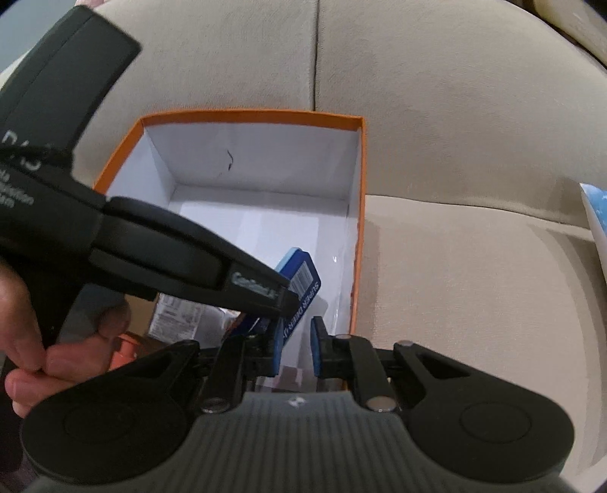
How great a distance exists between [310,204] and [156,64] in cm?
23.4

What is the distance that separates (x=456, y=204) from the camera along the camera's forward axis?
283 millimetres

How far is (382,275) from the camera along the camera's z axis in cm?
24.5

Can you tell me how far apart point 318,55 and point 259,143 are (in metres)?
0.109

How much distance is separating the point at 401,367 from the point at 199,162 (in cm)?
24.1

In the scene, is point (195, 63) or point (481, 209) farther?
point (481, 209)

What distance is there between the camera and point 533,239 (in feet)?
0.840

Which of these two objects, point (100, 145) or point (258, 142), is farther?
point (100, 145)

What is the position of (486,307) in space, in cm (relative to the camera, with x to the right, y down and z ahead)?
(16.5, 4.5, 22.2)

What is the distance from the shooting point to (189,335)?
0.662ft

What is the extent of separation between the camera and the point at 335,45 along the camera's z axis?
20.6 cm

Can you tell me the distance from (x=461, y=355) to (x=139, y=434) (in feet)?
0.768

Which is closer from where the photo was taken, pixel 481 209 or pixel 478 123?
pixel 478 123

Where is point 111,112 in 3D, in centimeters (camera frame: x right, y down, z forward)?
(-23.8, -17.8, 25.1)

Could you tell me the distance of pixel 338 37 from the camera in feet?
0.659

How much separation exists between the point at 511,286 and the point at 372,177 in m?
0.183

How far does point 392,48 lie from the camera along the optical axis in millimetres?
198

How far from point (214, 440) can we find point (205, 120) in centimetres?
21.6

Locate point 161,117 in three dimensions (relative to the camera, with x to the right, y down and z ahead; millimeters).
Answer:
(-121, -118, 194)

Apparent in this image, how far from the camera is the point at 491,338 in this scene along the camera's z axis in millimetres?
205

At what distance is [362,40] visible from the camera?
19.9 centimetres
